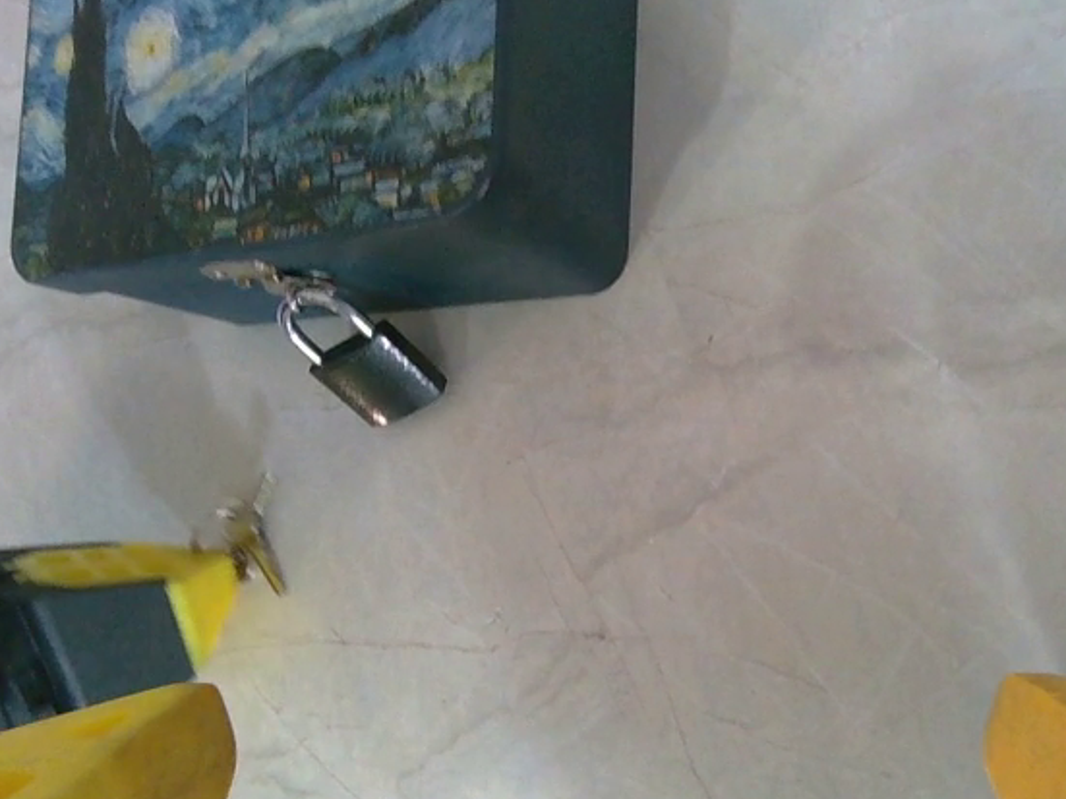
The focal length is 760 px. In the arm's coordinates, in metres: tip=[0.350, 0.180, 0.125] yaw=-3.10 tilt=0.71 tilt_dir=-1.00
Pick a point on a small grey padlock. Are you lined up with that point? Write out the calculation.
Small grey padlock: pixel (376, 374)
Where the gripper would land if lowered vertically: (781, 625)
Offset right in the image ≈ -0.112 m
Offset up in the image ≈ 0.074 m
Image right, in the arm's axes = (cos(yaw), sin(yaw)) = (cos(-3.10), sin(-3.10)) = (-0.999, -0.042)
Image up, in the arm's axes = (-sin(yaw), cos(yaw)) = (0.042, -0.999)
Move = offset right × image right + offset up × image up = -0.112 × (-0.999, -0.042) + 0.074 × (0.042, -0.999) = (0.115, -0.069) m
New position = tip + move = (0.350, 0.180) + (0.115, -0.069) = (0.465, 0.111) m
Distance to move = √(0.115² + (-0.069)²) = 0.134 m
Lined up (within 0.02 m)? 0.134 ≥ 0.02, so no
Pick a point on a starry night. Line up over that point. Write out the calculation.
Starry night: pixel (277, 126)
Where the gripper would land if lowered vertically: (781, 625)
Offset right in the image ≈ -0.099 m
Offset up in the image ≈ 0.122 m
Image right, in the arm's axes = (cos(yaw), sin(yaw)) = (cos(-3.10), sin(-3.10)) = (-0.999, -0.042)
Image up, in the arm's axes = (-sin(yaw), cos(yaw)) = (0.042, -0.999)
Move = offset right × image right + offset up × image up = -0.099 × (-0.999, -0.042) + 0.122 × (0.042, -0.999) = (0.104, -0.118) m
New position = tip + move = (0.350, 0.180) + (0.104, -0.118) = (0.454, 0.062) m
Distance to move = √(0.104² + (-0.118)²) = 0.157 m
Already lined up (within 0.02 m)? 0.157 ≥ 0.02, so no
